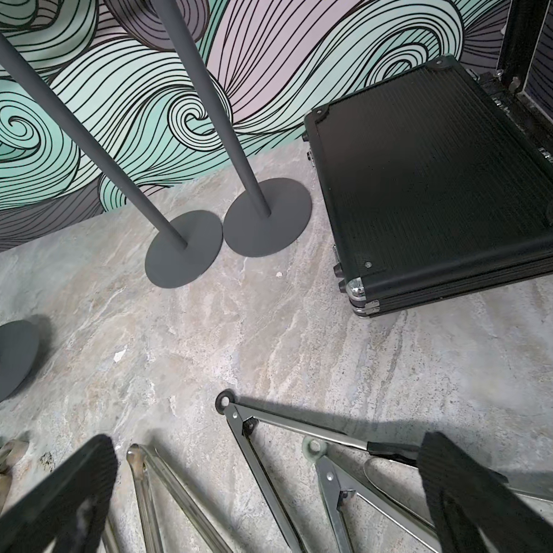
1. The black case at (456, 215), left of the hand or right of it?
Right
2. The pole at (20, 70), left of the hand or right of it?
Left
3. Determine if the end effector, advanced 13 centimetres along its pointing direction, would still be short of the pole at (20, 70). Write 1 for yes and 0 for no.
1
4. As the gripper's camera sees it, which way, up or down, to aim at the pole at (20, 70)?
Up
